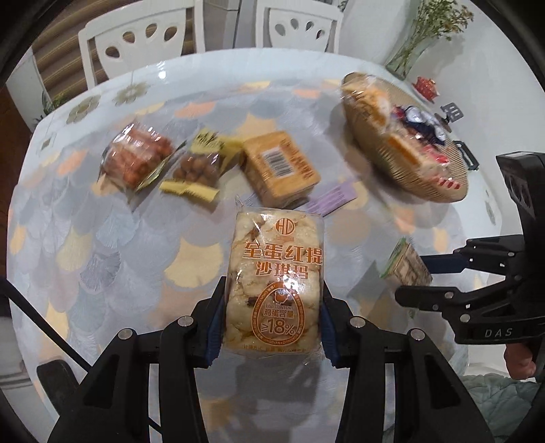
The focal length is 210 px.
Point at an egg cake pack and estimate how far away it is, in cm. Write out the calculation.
Location: (274, 279)
Edge pixels: (228, 278), (321, 284)
Apparent size = sqrt((321 - 228)**2 + (284 - 278)**2) = 93 px
Physical size ~ 4.4 cm
Depth = focal length * physical size / apparent size = 210 * 4.4 / 93 = 9.9 cm
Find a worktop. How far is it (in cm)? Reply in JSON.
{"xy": [111, 238], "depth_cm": 17.0}
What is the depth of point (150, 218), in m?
0.187
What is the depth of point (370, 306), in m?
0.199
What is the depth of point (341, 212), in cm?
23.2
